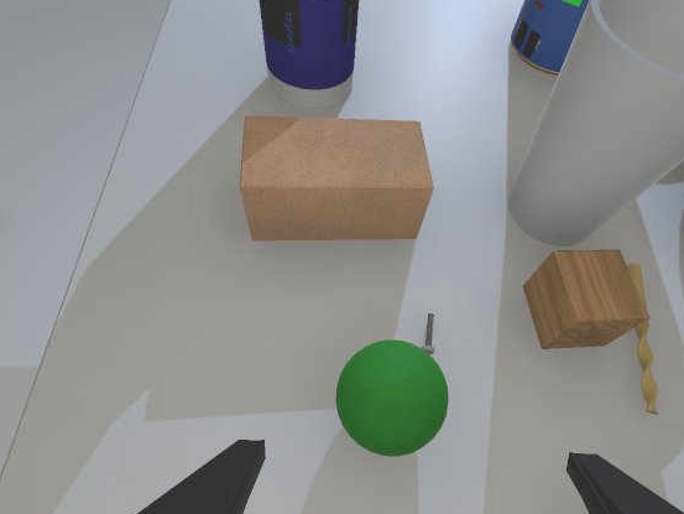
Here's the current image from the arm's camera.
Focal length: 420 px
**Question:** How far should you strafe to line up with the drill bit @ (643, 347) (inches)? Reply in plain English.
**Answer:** The lateral move that lines the hand up with the drill bit @ (643, 347) is 4.6 inches right.

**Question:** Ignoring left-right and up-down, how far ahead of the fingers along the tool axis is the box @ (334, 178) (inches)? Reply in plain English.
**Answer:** The fingertips would come level with the box @ (334, 178) after a forward move of 3.4 inches.

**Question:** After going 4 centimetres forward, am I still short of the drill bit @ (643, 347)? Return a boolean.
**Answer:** True

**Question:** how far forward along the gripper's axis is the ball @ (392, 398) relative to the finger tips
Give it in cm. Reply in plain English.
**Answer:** Along the tool axis, the ball @ (392, 398) sits beyond the tool tip by 1.9 centimetres.

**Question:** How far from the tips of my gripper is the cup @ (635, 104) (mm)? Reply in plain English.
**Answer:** The distance from the fingertips to the cup @ (635, 104) is 144 millimetres.

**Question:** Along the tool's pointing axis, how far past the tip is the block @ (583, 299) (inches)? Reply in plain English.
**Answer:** In the gripper's forward direction, the gap from the tips to the block @ (583, 299) measures 2.6 inches.

